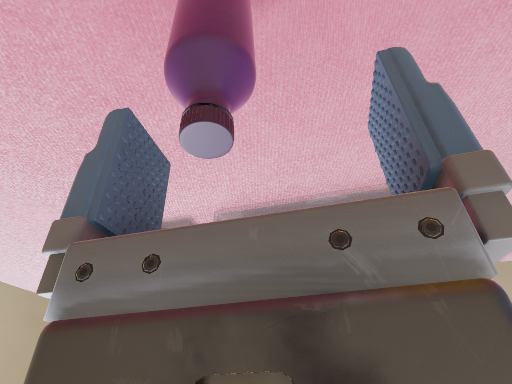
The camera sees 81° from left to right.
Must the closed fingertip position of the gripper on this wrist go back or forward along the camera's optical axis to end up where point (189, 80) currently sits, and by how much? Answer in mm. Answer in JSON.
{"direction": "forward", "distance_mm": 67}

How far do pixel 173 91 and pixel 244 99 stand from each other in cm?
5.1

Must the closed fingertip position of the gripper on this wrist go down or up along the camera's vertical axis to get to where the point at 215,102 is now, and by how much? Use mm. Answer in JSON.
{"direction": "up", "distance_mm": 24}

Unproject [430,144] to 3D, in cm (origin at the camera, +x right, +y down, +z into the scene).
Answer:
(4.6, -1.2, 7.9)

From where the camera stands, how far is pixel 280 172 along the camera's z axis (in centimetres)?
60.5

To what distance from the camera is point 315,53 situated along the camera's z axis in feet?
1.30

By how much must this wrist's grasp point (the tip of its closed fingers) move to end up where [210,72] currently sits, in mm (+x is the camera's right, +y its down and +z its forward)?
(-29, -45, 65)

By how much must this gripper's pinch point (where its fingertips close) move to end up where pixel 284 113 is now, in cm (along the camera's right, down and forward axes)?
(4.6, -9.4, 35.1)

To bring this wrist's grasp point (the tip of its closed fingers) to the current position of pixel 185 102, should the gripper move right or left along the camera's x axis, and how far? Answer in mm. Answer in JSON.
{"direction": "left", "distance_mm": 47}

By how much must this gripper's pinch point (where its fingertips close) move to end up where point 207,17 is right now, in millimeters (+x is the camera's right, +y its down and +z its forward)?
(-33, -88, 77)

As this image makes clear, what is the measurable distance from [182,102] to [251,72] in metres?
0.05

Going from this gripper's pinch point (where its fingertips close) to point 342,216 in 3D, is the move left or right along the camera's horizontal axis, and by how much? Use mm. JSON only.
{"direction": "right", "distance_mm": 19}

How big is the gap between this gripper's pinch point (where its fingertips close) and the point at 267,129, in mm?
386

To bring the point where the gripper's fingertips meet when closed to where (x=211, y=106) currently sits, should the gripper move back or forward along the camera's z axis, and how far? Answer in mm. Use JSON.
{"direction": "forward", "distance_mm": 52}

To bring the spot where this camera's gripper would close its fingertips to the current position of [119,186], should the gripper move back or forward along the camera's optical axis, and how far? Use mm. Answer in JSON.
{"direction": "back", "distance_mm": 23}

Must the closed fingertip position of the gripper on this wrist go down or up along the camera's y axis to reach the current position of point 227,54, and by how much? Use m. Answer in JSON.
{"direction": "up", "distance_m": 0.058}

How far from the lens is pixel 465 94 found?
464 mm

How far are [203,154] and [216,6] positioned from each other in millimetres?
111

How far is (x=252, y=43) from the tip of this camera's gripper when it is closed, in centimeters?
13.0

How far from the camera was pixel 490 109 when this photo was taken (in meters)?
0.49
